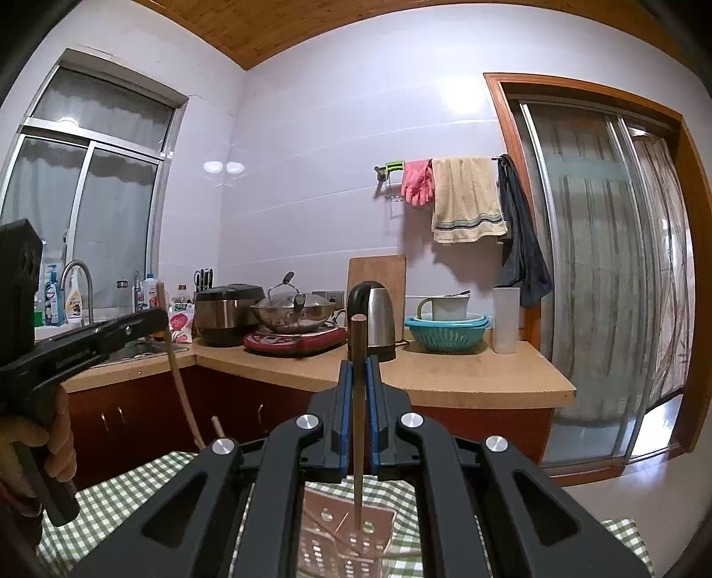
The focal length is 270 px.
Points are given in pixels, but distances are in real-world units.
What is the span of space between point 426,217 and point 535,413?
873 millimetres

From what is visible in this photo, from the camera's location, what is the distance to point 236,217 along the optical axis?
1.523 meters

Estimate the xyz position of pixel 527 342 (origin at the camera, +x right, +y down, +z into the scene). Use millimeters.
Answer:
(645, 159, 889)

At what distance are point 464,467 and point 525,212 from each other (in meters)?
1.047

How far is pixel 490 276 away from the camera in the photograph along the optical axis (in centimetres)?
99.8

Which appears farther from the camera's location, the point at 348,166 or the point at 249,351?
the point at 348,166

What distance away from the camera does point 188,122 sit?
1.223 m

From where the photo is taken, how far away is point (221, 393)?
2.648 feet

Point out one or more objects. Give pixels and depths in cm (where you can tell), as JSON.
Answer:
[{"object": "sliding glass door", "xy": [592, 289]}, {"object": "upright brown chopstick", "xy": [358, 331], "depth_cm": 11.4}, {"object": "wooden counter", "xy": [445, 378], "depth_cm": 60.0}, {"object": "rice cooker", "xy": [225, 314], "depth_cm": 97.6}, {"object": "red induction cooker", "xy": [294, 340], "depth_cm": 85.2}, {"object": "sink", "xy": [134, 351]}]

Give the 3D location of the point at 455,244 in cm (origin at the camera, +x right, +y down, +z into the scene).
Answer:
(40.0, -22.7, 104.9)

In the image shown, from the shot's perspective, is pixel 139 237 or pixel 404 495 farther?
pixel 139 237

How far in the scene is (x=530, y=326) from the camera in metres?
0.900

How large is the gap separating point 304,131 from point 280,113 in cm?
31.4

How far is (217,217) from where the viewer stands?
1.575 meters

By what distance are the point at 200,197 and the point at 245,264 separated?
565 mm

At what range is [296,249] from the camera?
52.88 inches

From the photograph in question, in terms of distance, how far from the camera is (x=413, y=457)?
0.067 m

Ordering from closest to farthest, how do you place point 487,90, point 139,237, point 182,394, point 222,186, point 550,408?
1. point 182,394
2. point 550,408
3. point 487,90
4. point 139,237
5. point 222,186
